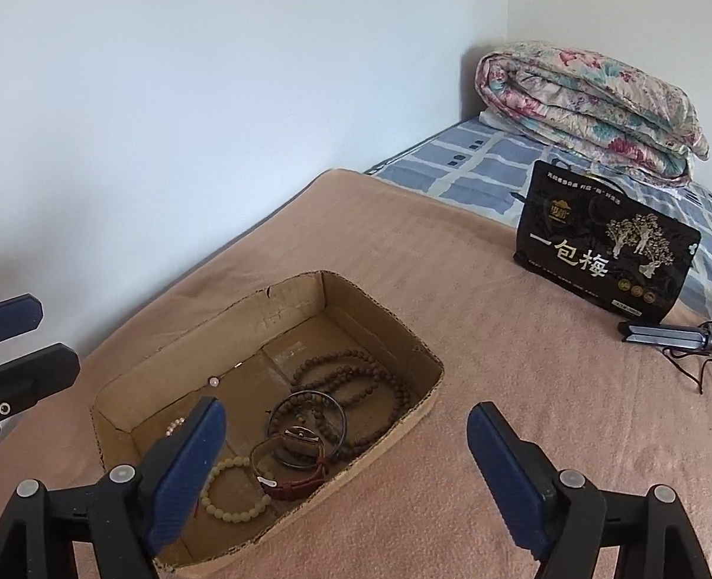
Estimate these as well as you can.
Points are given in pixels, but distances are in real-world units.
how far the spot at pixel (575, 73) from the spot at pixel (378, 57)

574 millimetres

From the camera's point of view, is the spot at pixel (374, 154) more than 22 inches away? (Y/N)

Y

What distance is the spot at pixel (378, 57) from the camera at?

608 millimetres

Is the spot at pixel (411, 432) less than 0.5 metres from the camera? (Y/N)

Y

